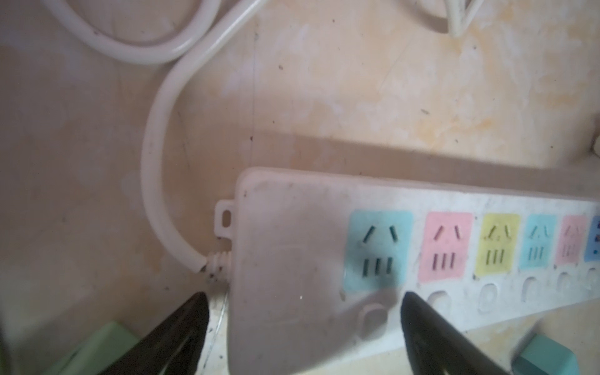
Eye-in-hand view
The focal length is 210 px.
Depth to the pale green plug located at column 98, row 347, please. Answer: 8 centimetres
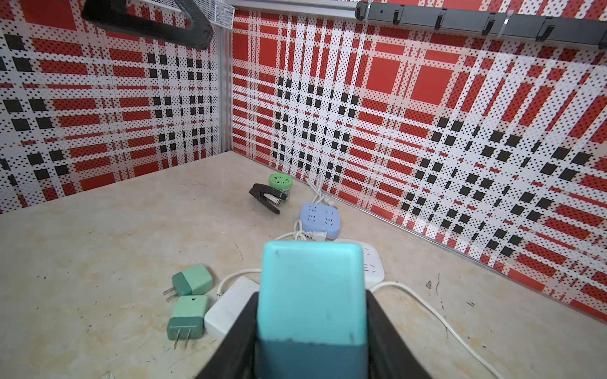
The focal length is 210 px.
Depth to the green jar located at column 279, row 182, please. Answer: 58 centimetres
